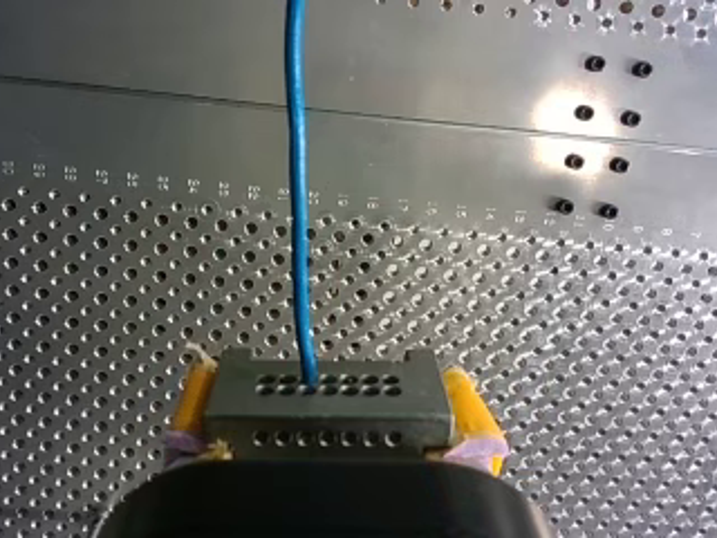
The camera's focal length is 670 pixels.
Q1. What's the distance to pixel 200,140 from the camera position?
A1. 17.1 inches

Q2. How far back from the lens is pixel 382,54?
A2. 16.8 inches

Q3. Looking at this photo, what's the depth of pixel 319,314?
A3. 18.6 inches

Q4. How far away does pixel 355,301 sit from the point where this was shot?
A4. 18.6 inches

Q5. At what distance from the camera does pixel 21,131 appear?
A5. 16.7 inches

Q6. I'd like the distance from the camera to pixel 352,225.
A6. 18.0 inches

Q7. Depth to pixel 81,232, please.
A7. 17.6 inches

